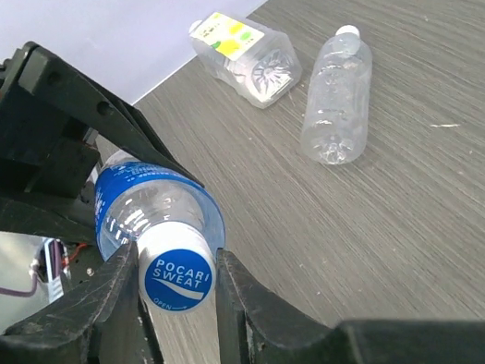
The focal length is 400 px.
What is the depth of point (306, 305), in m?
0.375
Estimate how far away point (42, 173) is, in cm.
24.3
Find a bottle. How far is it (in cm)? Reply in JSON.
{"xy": [333, 139], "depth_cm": 39.8}
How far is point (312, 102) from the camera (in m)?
0.419
